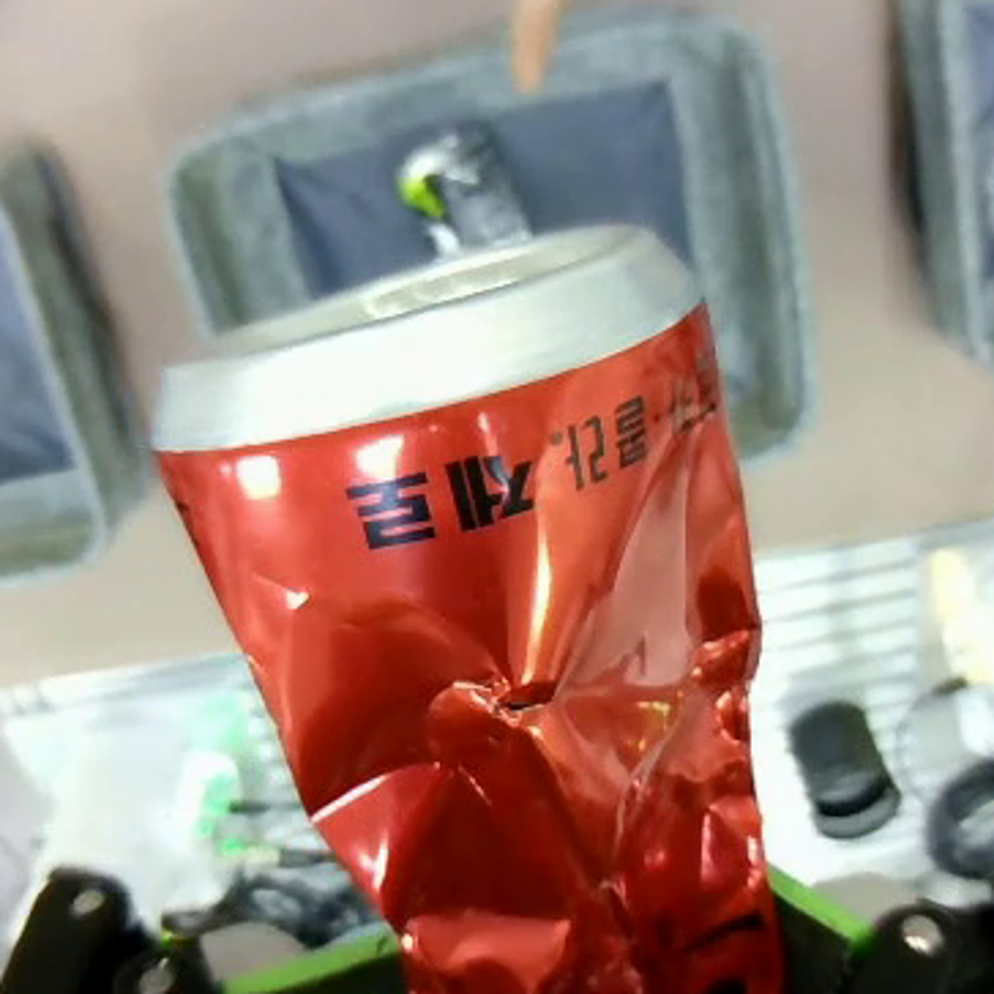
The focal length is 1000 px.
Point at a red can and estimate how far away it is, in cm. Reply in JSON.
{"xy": [512, 689], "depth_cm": 9.2}
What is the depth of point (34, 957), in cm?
9.9
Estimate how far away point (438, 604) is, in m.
0.089
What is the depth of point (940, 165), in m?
0.444
